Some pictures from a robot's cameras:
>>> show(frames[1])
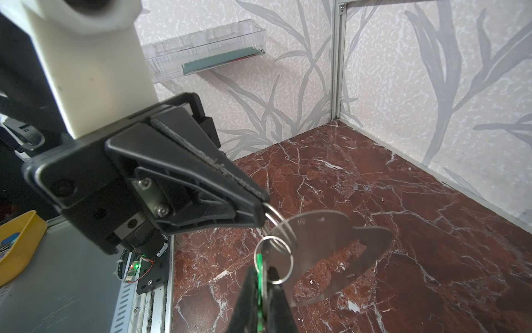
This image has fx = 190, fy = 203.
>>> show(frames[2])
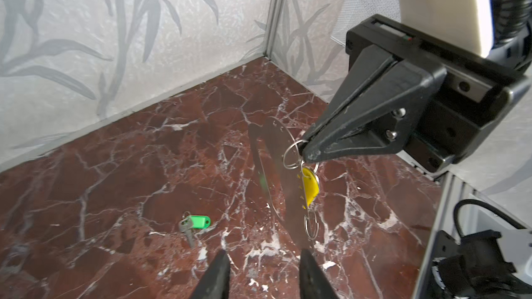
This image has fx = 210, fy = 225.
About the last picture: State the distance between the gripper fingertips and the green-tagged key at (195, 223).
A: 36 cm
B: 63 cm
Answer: A
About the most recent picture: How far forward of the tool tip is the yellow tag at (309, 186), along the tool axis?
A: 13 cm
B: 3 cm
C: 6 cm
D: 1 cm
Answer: C
